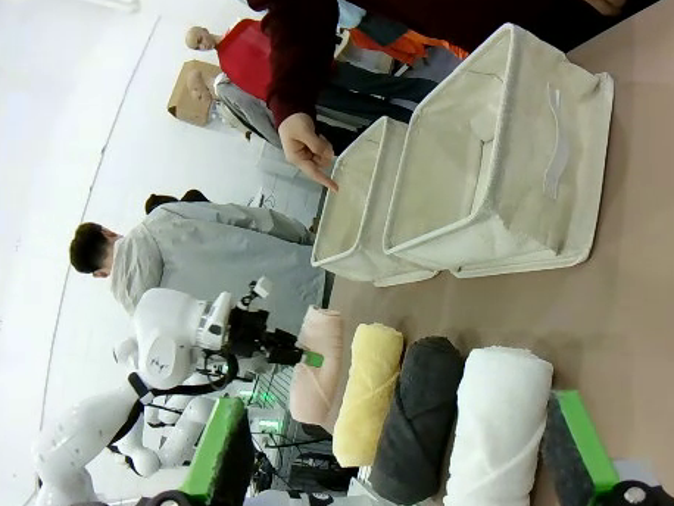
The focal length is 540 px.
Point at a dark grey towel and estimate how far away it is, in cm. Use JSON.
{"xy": [415, 434], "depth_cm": 61.5}
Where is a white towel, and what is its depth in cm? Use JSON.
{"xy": [506, 381], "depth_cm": 46.9}
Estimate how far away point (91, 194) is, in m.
4.296
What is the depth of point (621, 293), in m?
0.454
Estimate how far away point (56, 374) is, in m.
4.211
